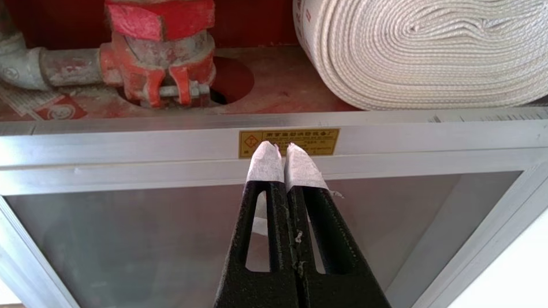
1. Compute the depth difference, the spot at (540, 173) minus the spot at (304, 106). I need it in centimeters. Digits only.
6.4
2. depth of the white rolled hose located at (450, 33)
I need it in centimeters. Digits only.
33.7
3. Depth check: which is nearer the camera, the red valve located at (159, 14) or the spot at (439, 103)?
red valve located at (159, 14)
4. Which of these is closer to the viewer: the spot at (436, 140) or the spot at (132, 281)?
spot at (436, 140)
5. The spot at (406, 3) — depth (centimeters)? Digits only.
31.5
